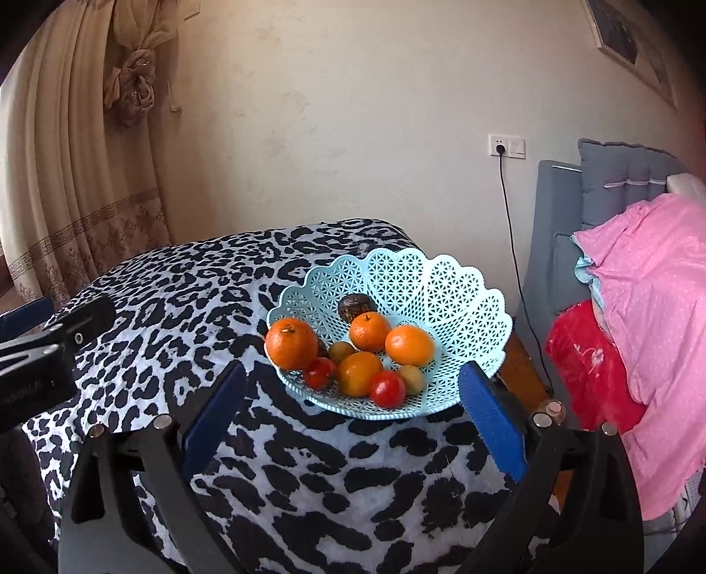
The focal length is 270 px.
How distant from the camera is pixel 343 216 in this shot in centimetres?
106.5

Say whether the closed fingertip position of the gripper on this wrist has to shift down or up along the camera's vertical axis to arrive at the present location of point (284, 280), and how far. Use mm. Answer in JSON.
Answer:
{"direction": "up", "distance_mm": 50}

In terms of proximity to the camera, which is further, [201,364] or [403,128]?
[403,128]

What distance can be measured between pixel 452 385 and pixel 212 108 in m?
1.255

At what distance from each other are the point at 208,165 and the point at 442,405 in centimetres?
122.9

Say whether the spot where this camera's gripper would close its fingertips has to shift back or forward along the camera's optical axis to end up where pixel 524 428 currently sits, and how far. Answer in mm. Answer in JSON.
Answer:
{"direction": "back", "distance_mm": 68}

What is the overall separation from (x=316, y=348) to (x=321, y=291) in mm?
118

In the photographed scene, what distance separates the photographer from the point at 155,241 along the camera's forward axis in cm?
107.2

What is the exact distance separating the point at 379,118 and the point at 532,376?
49.40 inches

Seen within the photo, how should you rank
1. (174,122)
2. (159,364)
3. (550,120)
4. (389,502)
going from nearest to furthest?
(389,502), (159,364), (550,120), (174,122)

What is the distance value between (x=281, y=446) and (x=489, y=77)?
127.9 cm

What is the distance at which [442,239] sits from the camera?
3.546 ft

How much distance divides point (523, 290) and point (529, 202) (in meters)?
0.426

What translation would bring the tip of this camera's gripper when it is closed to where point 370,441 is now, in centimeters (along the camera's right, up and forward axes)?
(1.5, -7.9, 5.4)

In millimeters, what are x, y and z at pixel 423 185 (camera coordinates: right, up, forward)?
(290, 410, 986)

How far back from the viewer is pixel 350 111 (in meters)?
0.866

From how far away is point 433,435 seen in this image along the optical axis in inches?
7.06

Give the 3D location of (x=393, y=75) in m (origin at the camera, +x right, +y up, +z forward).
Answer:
(0.166, 0.809, 0.783)

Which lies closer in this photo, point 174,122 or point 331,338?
point 331,338

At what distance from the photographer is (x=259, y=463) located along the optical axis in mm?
167

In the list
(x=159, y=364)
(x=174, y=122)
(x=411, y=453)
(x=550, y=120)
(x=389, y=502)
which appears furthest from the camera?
(x=174, y=122)

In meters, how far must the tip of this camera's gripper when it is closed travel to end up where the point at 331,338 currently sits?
0.158

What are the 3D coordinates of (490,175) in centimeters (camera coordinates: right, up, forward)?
(58.0, 46.7, 93.7)

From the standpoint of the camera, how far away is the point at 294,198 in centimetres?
104.1

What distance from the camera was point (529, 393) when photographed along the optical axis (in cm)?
89.9

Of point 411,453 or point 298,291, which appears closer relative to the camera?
point 411,453

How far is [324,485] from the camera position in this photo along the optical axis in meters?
0.151
